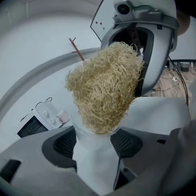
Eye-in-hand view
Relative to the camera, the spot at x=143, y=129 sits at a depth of 0.152 m.
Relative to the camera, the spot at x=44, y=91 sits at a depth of 0.645 m.
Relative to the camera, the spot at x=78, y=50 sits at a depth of 0.746 m.
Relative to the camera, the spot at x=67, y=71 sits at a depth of 0.845 m.
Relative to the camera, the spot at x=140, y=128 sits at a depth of 0.160 m.
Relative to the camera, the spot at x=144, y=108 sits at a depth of 0.209 m.
